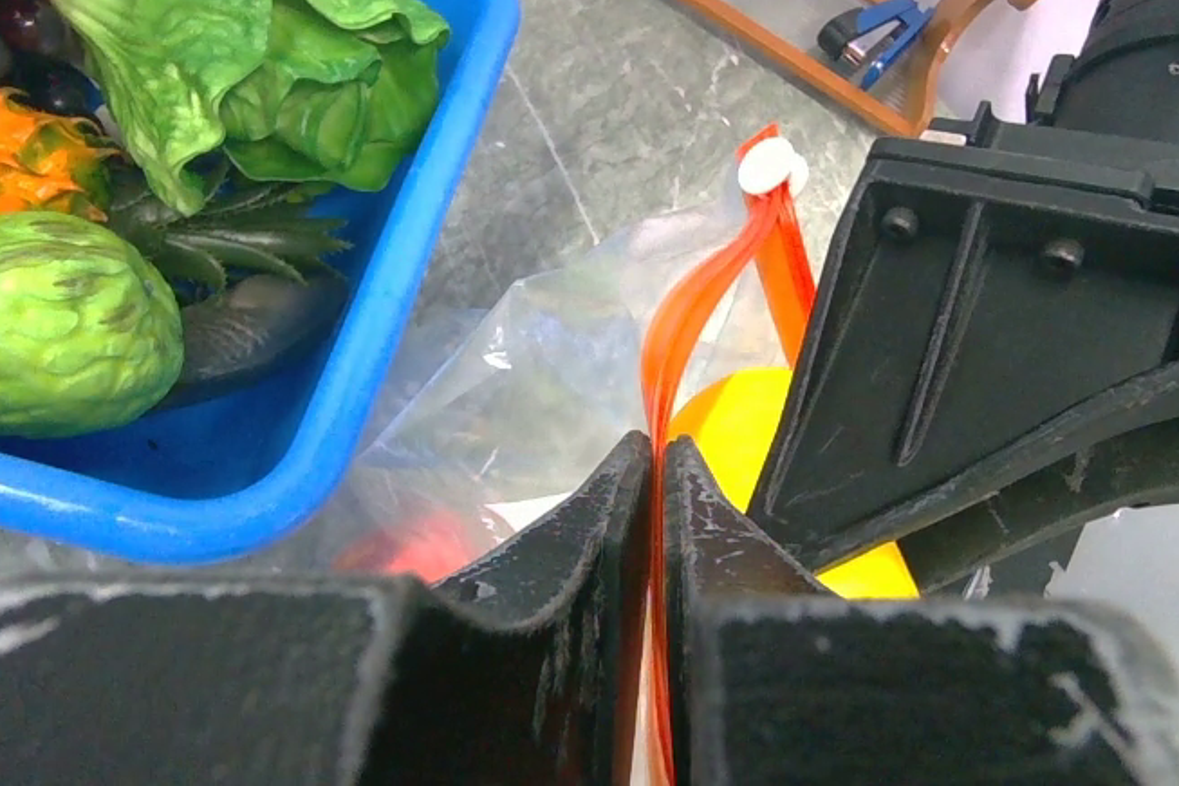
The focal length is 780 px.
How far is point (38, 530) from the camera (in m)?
0.20
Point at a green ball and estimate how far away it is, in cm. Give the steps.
Position in the image: (42, 326)
Edge pixels: (55, 212), (55, 438)
Size in the image = 438 − 212 = 226 px
Real size ≈ 7.0 cm
Distance = focal length × real size / size in the image = 780 × 7.0 / 226 = 24.2 cm
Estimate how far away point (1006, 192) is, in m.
0.13
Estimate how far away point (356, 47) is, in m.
0.30
